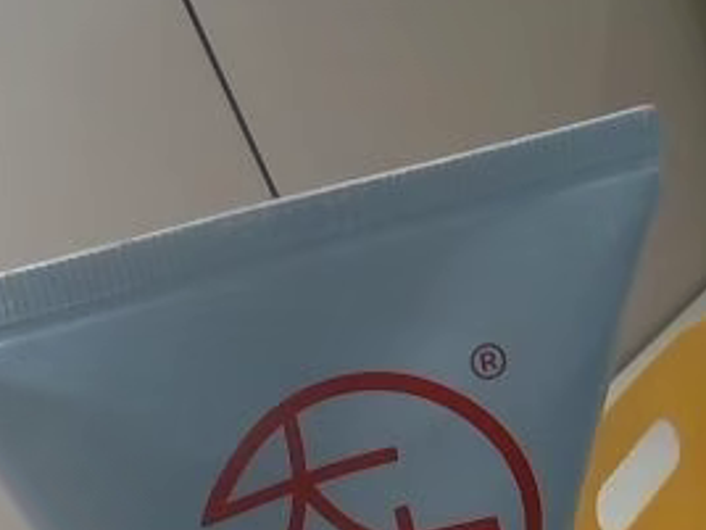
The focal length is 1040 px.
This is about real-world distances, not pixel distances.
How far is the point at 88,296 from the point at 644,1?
0.761m

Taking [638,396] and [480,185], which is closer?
[480,185]

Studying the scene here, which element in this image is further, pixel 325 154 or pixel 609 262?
pixel 325 154

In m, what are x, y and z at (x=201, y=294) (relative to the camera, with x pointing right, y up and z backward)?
(-0.013, -0.003, -0.092)

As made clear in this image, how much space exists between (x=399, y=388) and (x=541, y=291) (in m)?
0.016

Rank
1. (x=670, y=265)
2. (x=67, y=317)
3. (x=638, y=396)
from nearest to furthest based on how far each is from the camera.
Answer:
1. (x=67, y=317)
2. (x=638, y=396)
3. (x=670, y=265)

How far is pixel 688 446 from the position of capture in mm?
539

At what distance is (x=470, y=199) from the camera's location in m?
0.093

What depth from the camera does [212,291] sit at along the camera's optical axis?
9.2 centimetres

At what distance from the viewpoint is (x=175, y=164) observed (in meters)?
0.545

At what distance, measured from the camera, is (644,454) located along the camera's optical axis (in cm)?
57.5

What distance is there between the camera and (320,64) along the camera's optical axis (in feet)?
1.995

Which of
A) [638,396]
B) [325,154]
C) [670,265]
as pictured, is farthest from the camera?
[670,265]

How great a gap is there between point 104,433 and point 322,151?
527 millimetres

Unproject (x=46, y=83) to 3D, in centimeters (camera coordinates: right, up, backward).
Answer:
(-14.4, 8.4, -49.5)

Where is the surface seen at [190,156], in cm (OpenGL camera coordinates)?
(-8.5, 5.5, -55.2)

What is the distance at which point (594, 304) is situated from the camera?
98mm

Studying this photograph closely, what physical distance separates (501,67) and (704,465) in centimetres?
29.6

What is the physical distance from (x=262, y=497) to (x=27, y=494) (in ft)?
0.074

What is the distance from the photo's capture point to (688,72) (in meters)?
0.835

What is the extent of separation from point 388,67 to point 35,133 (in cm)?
23.2

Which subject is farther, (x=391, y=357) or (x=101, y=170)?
(x=101, y=170)

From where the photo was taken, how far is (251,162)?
0.580m
